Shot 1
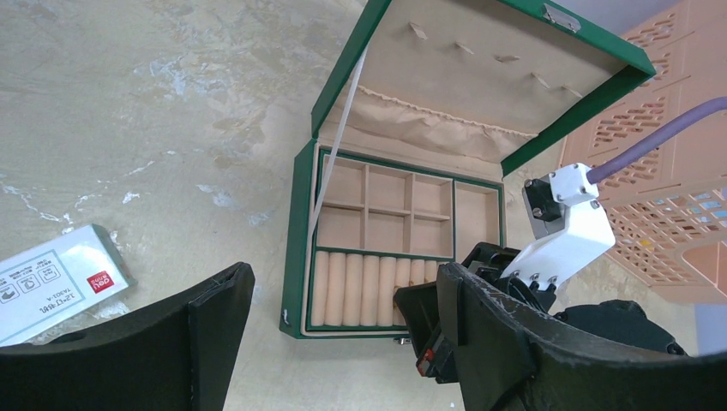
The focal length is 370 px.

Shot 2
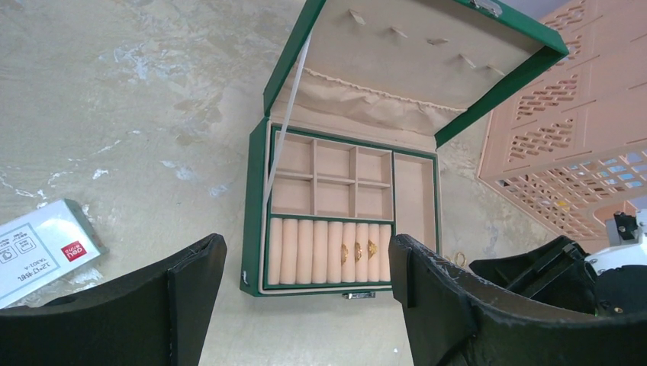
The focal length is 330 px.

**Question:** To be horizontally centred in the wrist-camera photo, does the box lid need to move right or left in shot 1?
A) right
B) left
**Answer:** B) left

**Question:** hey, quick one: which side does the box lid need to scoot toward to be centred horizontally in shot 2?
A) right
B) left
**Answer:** B) left

